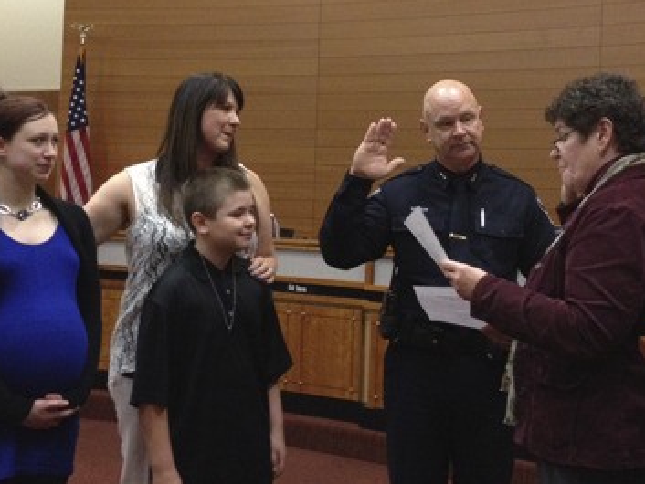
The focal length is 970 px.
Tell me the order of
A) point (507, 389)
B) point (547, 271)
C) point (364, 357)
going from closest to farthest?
point (547, 271)
point (507, 389)
point (364, 357)

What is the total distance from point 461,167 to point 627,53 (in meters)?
3.93

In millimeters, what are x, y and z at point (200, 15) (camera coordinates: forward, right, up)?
(7818, -963, 1793)

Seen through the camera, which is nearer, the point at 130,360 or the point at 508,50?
the point at 130,360

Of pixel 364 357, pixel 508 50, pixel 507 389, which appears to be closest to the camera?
pixel 507 389

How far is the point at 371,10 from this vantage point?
706 cm

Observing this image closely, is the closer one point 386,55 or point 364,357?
point 364,357

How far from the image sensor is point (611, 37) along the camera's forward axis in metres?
6.07

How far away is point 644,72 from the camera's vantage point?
593cm

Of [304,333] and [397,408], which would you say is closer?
[397,408]

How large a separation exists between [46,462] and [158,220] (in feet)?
1.97

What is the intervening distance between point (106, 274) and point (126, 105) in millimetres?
2616

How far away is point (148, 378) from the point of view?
6.69 ft

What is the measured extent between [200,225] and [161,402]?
1.31 feet

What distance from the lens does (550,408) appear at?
1759 millimetres

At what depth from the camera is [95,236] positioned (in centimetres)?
241

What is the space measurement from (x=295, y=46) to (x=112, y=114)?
179 cm

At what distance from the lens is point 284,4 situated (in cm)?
744

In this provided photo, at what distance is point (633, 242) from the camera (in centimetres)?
164

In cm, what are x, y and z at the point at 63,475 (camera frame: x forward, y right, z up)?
(217, -57, -51)

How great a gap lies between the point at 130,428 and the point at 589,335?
1.14 meters

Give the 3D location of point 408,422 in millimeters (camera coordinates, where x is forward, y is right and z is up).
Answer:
(2418, 215, -453)

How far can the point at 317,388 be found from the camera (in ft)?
17.1
